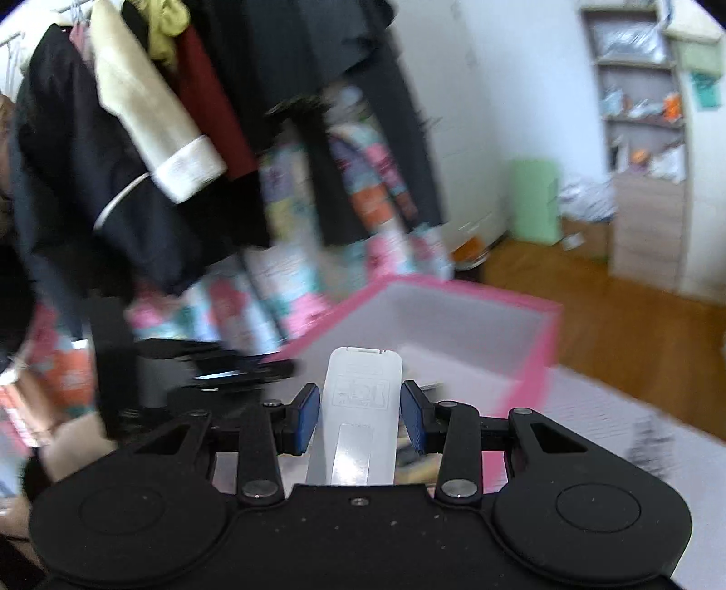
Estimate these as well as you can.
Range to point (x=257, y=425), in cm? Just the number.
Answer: 8.3
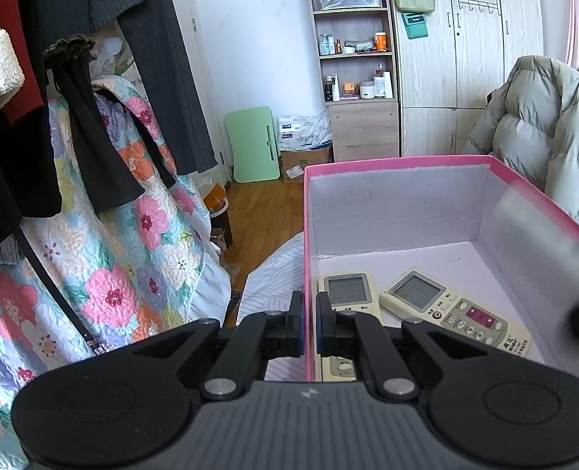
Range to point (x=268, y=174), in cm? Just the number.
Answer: 243.5
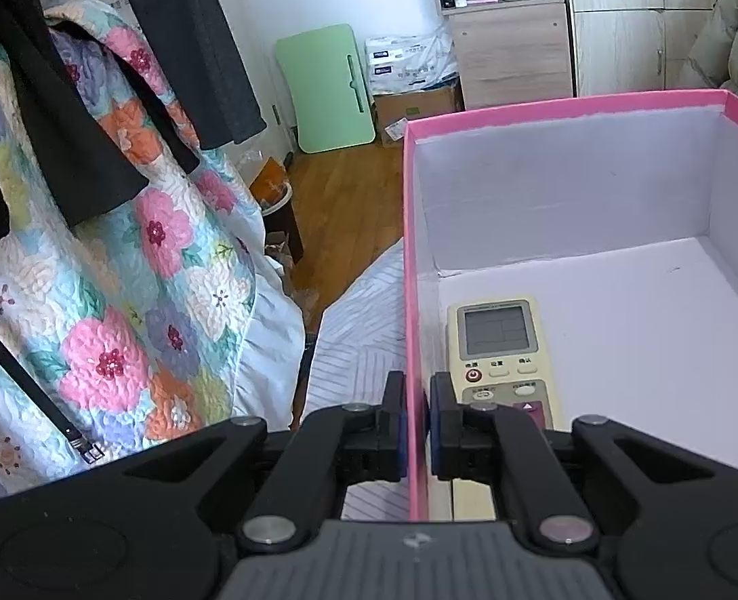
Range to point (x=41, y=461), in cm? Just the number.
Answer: 58.6
